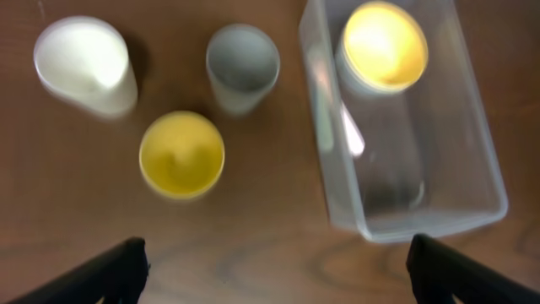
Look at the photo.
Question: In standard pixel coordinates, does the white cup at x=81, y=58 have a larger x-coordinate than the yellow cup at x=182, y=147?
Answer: No

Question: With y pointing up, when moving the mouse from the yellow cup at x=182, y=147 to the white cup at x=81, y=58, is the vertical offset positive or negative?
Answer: Positive

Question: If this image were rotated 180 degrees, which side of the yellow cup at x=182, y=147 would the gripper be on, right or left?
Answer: Left

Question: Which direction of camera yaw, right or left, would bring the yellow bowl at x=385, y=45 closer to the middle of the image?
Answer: Right

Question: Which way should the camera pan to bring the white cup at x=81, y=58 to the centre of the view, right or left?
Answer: Left

